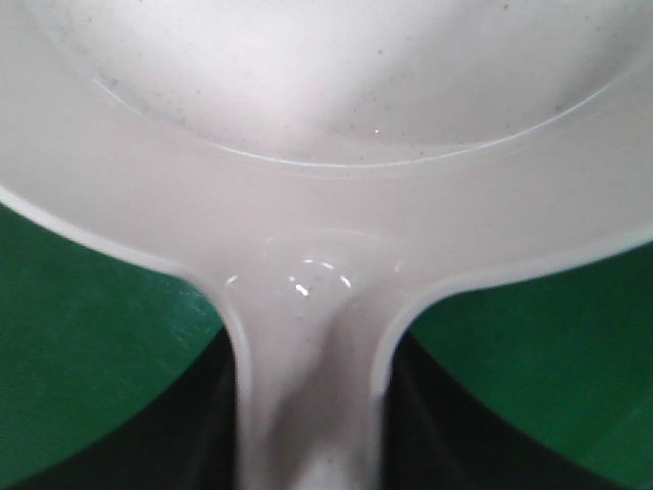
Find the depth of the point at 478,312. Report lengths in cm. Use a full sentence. From the viewpoint of this photo, the point at 478,312 is 17.3 cm away.
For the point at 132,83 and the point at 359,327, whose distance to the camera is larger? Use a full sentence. From the camera's viewpoint, the farther of the point at 132,83 and the point at 359,327 is the point at 132,83.
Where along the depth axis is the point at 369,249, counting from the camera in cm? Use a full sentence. The camera sees the point at 369,249 at a depth of 11.1 cm.
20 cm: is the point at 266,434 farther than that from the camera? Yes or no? No.
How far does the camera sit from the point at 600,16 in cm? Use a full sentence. The camera sees the point at 600,16 at a depth of 10.9 cm.
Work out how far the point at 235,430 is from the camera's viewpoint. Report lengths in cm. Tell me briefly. The point at 235,430 is at a depth of 10.5 cm.
